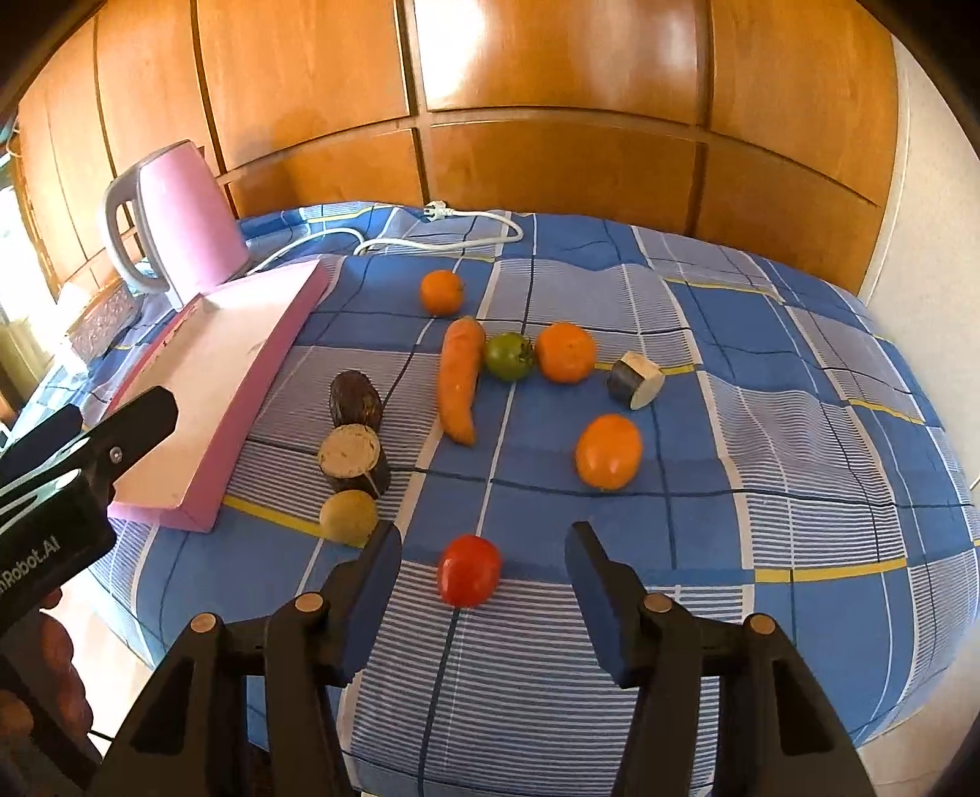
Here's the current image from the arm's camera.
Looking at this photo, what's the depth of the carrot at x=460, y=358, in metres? Roughly 0.233 metres from the viewpoint.
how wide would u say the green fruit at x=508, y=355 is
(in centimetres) Something like 3.1 centimetres.
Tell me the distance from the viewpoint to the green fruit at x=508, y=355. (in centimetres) I'd say 23.0 centimetres.
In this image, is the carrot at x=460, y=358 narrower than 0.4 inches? No.
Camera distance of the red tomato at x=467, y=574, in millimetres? It's roughly 142 millimetres from the lens.
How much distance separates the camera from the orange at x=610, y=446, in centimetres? About 17.5 centimetres.
